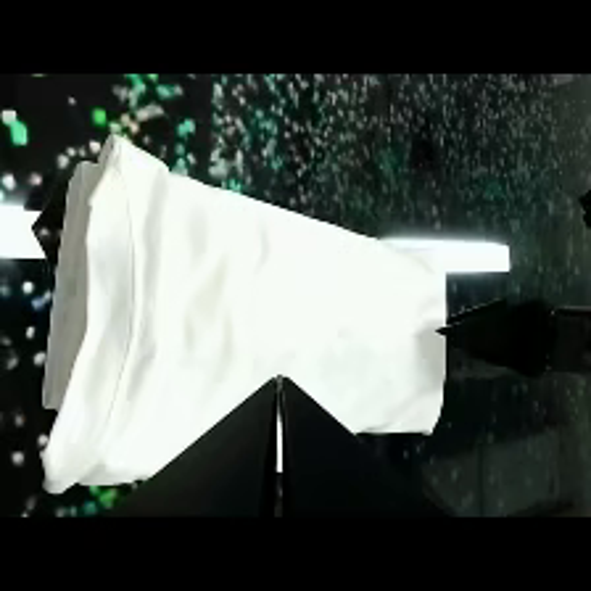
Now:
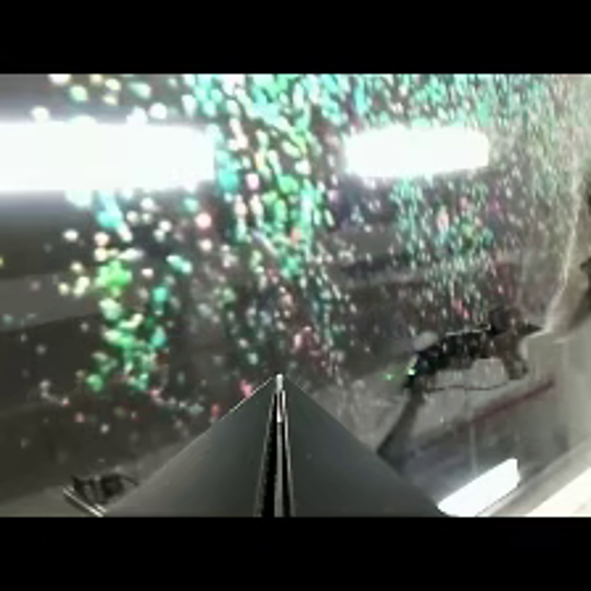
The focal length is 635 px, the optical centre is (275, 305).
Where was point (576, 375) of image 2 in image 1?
out of view
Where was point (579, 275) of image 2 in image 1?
out of view
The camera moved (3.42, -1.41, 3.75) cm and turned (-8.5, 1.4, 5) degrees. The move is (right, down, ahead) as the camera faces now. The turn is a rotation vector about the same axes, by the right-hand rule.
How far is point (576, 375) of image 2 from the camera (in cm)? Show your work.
Same point in image 1: out of view, so can't triangulate
Estimated depth: about 73.7 cm
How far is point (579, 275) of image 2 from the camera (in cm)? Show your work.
Same point in image 1: out of view, so can't triangulate
Estimated depth: about 73.0 cm
